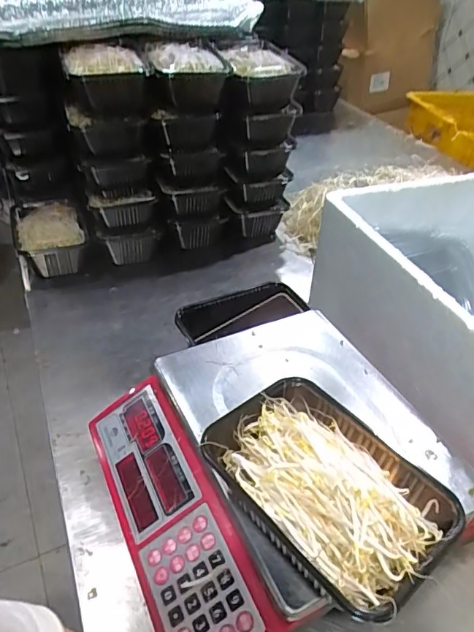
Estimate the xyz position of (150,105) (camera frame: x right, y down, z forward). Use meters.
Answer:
(-0.129, -0.312, 0.747)

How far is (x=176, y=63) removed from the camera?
744mm

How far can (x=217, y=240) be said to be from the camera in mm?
932

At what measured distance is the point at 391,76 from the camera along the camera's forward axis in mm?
2244

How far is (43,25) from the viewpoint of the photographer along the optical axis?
2.574ft

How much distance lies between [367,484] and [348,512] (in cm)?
2.6

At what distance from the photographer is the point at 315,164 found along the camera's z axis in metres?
1.308

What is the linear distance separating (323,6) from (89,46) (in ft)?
2.662

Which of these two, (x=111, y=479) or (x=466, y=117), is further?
(x=466, y=117)

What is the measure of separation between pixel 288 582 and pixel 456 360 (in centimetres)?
27.3

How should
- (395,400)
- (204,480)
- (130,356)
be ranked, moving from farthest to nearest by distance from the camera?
(130,356), (395,400), (204,480)

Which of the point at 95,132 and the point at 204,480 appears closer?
the point at 204,480

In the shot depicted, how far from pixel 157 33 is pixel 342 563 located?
2.626 feet

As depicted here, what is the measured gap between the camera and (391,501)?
0.345 meters

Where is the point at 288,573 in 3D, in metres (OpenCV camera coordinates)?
(0.040, 0.198, 0.370)

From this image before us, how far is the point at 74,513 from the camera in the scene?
1.724 feet

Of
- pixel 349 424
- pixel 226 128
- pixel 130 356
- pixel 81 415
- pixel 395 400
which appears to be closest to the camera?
pixel 349 424

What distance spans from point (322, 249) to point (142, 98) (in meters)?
0.345

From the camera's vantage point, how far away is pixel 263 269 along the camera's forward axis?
88.9 centimetres

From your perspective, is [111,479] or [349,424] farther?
[111,479]

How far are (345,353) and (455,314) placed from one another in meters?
0.130

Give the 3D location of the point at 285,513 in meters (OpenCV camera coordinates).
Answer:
(0.035, 0.145, 0.357)

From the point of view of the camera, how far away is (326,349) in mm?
566
